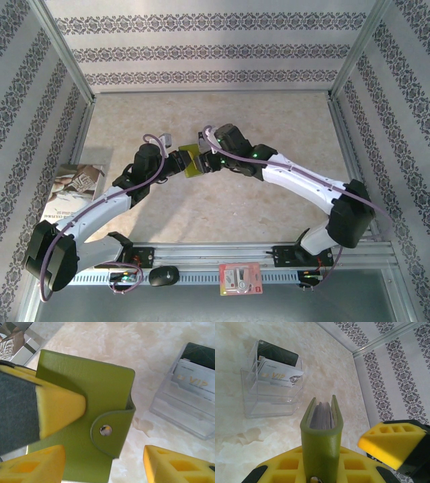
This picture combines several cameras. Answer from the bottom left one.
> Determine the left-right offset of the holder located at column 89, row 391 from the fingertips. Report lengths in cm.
Left: 1.1 cm
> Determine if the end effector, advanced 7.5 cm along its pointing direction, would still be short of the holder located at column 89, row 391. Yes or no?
No
